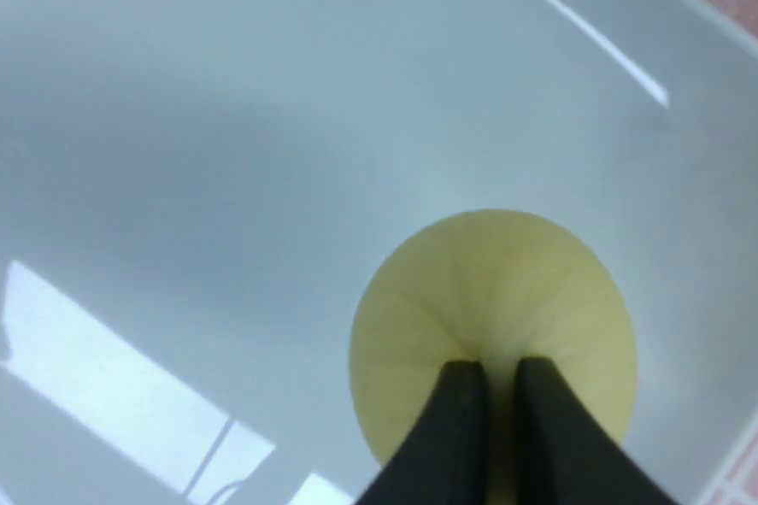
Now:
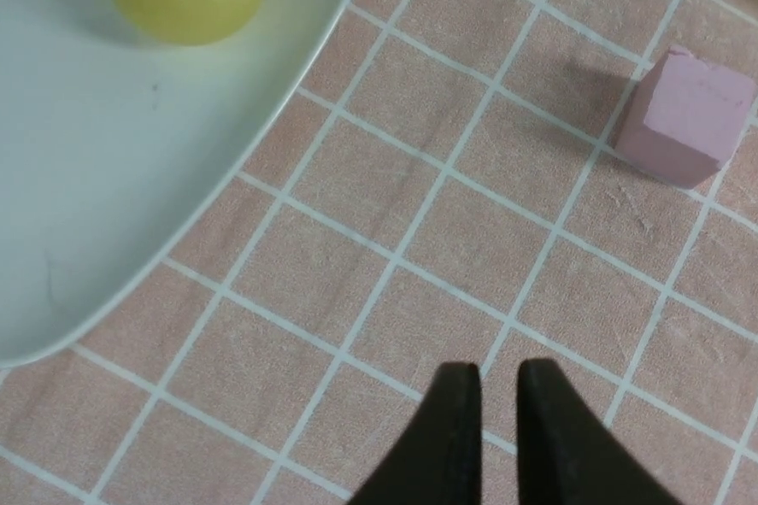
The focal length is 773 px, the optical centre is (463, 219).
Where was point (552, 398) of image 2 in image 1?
on the gripper
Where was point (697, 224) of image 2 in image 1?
out of view
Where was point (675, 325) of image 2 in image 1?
out of view
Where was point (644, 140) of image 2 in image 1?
out of view
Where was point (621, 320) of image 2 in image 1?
out of view
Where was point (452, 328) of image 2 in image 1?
out of view
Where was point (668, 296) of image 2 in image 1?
out of view
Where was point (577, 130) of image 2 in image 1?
out of view
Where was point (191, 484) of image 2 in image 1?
out of view
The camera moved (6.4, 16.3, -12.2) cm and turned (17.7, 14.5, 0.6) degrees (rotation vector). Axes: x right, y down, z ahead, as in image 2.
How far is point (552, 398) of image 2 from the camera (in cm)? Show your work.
Same point in image 1: it moves with the camera, so can't triangulate
Depth ≈ 10.0 cm
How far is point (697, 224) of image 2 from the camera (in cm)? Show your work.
Same point in image 1: out of view, so can't triangulate
Depth ≈ 30.8 cm
